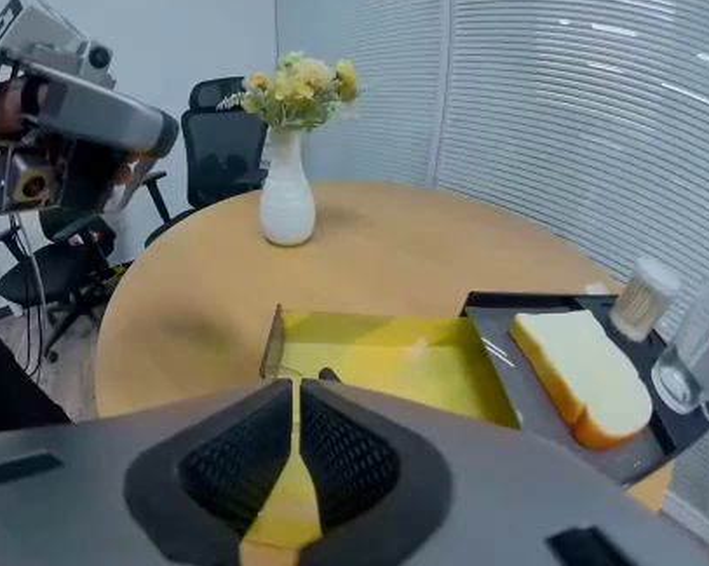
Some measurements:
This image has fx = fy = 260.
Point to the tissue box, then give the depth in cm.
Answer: I don't see the tissue box anywhere in the frame.
